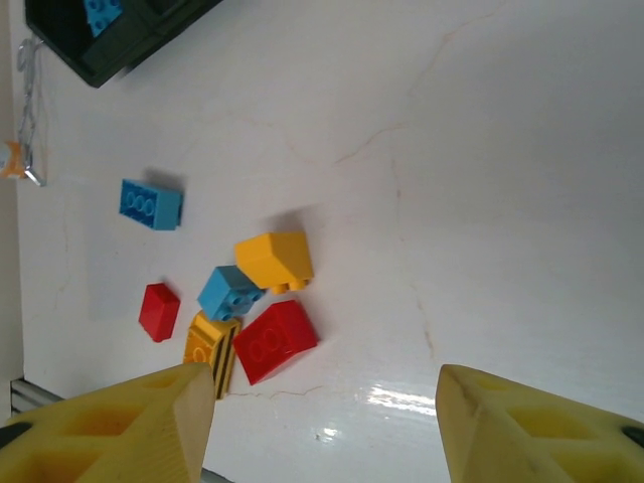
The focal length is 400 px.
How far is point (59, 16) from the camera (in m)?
0.34
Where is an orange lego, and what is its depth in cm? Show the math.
Pixel: (274, 259)
Opposite edges: (241, 270), (309, 256)
Apparent size = sqrt((309 - 241)^2 + (270 - 256)^2) = 69 px
True size: about 4.1 cm
Distance from the camera = focal length * true size / apparent size = 400 * 4.1 / 69 = 23.8 cm
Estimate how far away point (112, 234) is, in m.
0.41
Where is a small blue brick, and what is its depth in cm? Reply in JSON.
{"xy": [228, 294], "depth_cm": 24.3}
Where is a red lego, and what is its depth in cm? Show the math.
Pixel: (280, 334)
Opposite edges: (258, 317), (285, 360)
Apparent size = sqrt((285 - 258)^2 + (360 - 317)^2) = 51 px
True size: about 3.0 cm
Distance from the camera = focal length * true size / apparent size = 400 * 3.0 / 51 = 23.5 cm
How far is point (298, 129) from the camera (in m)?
0.24
